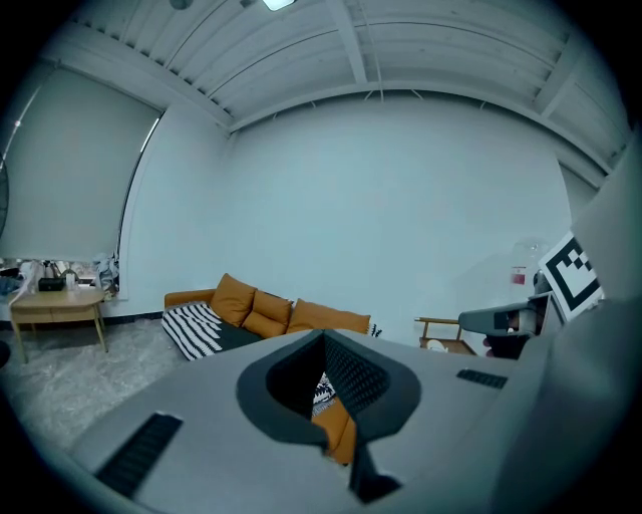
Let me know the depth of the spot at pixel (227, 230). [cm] 152.3cm
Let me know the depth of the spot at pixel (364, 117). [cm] 106.0cm
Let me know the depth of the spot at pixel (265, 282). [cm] 129.0cm
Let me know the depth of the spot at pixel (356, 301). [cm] 101.4cm
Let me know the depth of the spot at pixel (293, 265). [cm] 120.0cm
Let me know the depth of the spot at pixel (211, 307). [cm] 121.7cm
